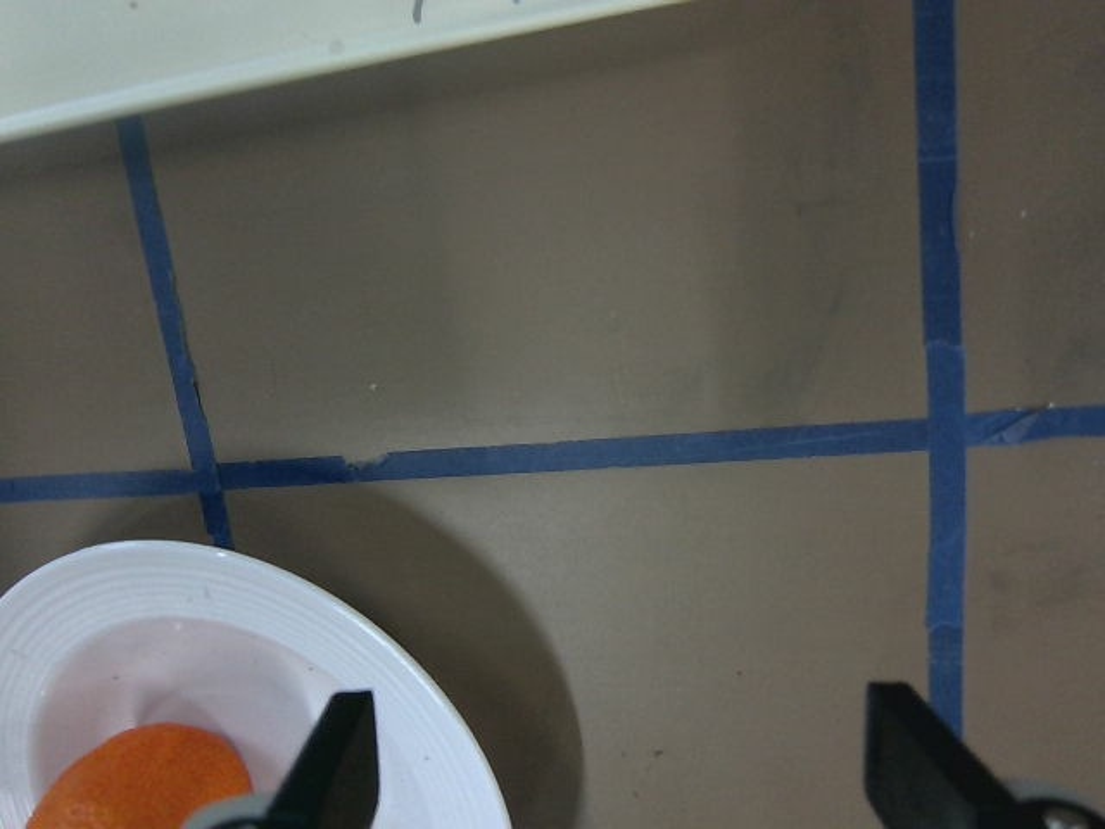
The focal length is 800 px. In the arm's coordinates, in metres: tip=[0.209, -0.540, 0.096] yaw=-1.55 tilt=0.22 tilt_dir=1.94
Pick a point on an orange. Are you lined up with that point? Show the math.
Orange: at (130, 786)
Spot straight below the gripper: (659, 536)
Offset right in the image: about -0.174 m
Offset up in the image: about -0.083 m
Image right, in the arm's axes = (cos(yaw), sin(yaw)) = (cos(-1.55), sin(-1.55)) = (0.021, -1.000)
Image up, in the arm's axes = (-sin(yaw), cos(yaw)) = (1.000, 0.021)
Move = offset right * image right + offset up * image up = -0.174 * (0.021, -1.000) + (-0.083) * (1.000, 0.021) = (-0.087, 0.172) m
Goal = tip + move = (0.209, -0.540) + (-0.087, 0.172) = (0.122, -0.368) m
Length of the move = sqrt((-0.087)^2 + 0.172^2) = 0.193 m
Lined up (within 0.02 m)? 0.193 >= 0.02, so no
